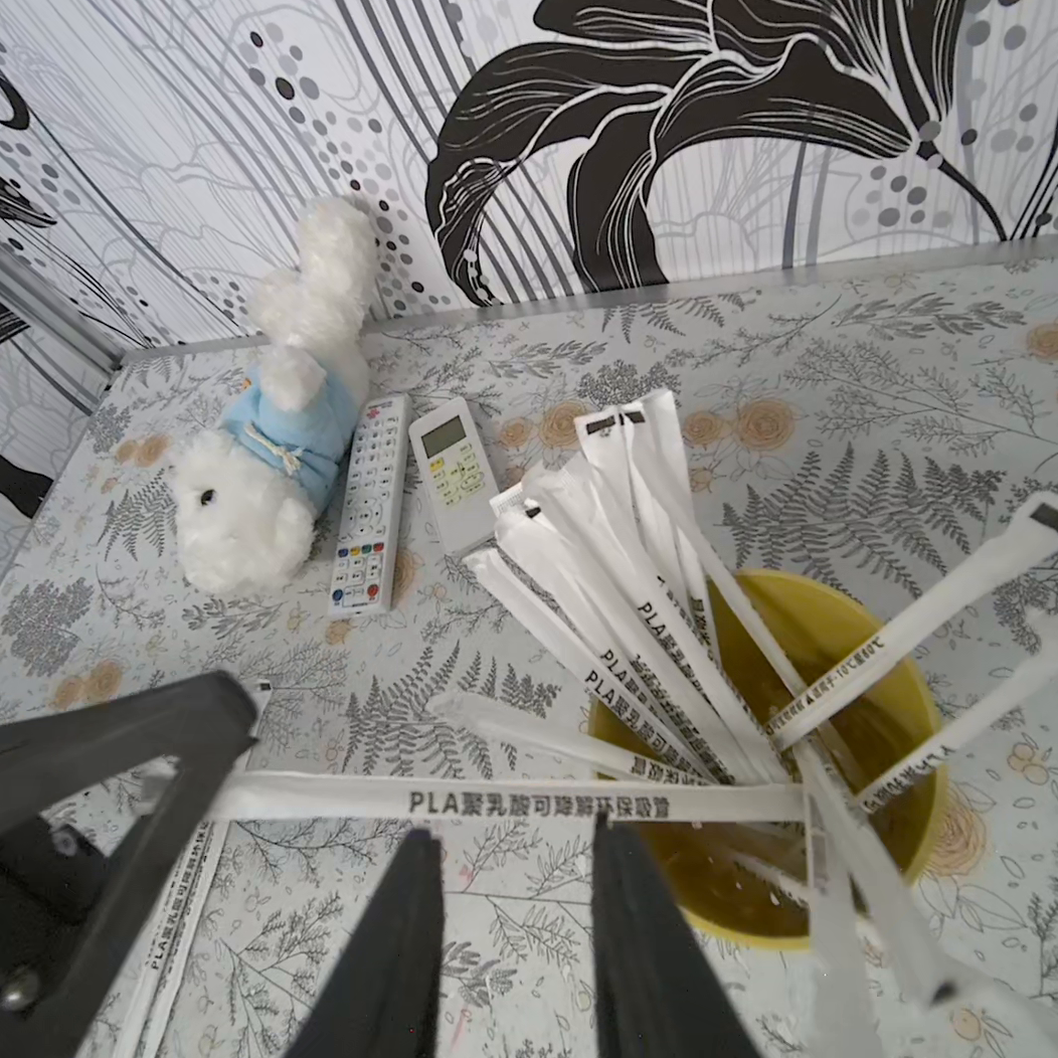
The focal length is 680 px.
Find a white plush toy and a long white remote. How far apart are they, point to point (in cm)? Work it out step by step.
White plush toy: at (255, 471), depth ≈ 49.9 cm
Long white remote: at (376, 471), depth ≈ 54.6 cm
Gap across the image ≈ 7.9 cm
Depth gap = 54.6 − 49.9 = 4.7 cm
Straight-line distance = √(gap across the image² + depth gap²) = √(7.9² + 4.7²) = 9.2 cm
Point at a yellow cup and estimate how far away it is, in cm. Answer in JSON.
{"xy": [819, 622], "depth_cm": 25.4}
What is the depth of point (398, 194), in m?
0.576
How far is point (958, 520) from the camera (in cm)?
38.6
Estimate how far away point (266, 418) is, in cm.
50.0
